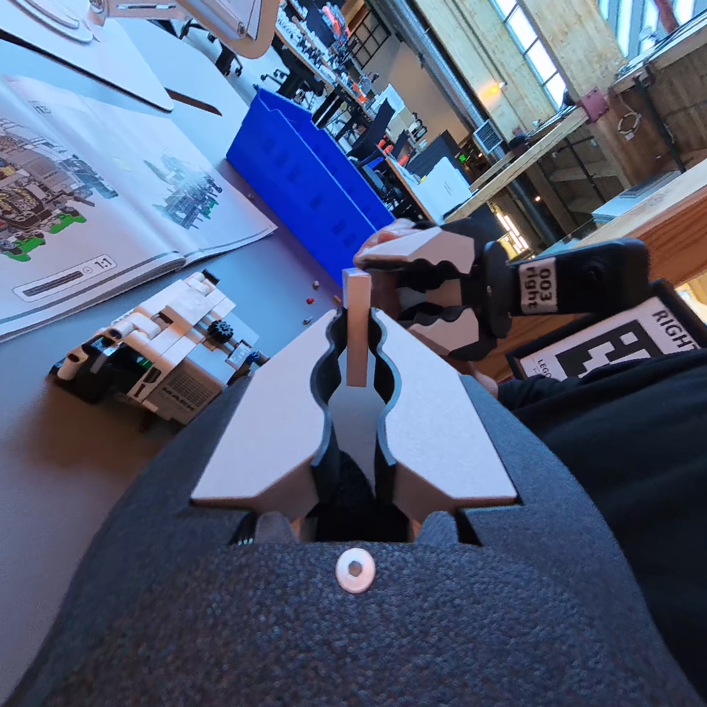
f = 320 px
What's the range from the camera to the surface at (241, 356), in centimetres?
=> roughly 19.2 centimetres
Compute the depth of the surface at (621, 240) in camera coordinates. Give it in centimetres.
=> roughly 19.0 centimetres
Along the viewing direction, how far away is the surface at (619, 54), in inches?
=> roughly 149.5 inches
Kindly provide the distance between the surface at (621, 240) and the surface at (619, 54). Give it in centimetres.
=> roughly 597.4 centimetres
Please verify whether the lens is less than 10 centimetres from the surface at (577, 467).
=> no
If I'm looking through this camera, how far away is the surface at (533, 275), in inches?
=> roughly 9.5 inches
